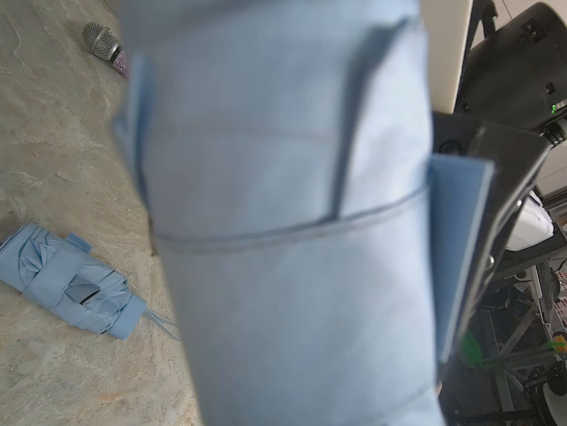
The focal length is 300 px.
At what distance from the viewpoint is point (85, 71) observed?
55.3cm

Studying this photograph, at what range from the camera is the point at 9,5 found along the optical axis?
0.518 m

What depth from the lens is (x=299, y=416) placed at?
7.3cm

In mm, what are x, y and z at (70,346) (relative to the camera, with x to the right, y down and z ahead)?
(-246, 146, 371)

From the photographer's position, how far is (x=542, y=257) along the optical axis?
0.323 metres

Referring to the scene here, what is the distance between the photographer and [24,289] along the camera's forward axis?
1.147 ft

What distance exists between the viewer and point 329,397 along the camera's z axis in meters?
0.072

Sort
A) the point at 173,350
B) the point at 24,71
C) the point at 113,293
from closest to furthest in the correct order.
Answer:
1. the point at 113,293
2. the point at 173,350
3. the point at 24,71

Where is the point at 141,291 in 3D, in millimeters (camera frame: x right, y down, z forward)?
(-201, 106, 450)

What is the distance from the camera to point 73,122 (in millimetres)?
495

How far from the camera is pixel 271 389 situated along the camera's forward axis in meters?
0.075

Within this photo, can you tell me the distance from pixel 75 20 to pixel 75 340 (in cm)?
52.4

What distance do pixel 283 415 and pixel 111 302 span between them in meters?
0.380

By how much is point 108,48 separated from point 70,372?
49.2 centimetres

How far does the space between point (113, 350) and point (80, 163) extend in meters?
0.255

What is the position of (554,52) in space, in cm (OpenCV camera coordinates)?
(15.0, -8.2, 15.8)

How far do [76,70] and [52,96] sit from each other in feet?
0.250

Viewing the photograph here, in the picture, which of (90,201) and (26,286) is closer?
(26,286)

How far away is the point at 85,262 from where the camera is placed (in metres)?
0.383

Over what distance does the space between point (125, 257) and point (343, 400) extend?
45.4 cm

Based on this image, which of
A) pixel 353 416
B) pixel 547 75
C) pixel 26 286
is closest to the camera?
pixel 353 416

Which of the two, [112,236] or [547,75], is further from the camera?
[112,236]
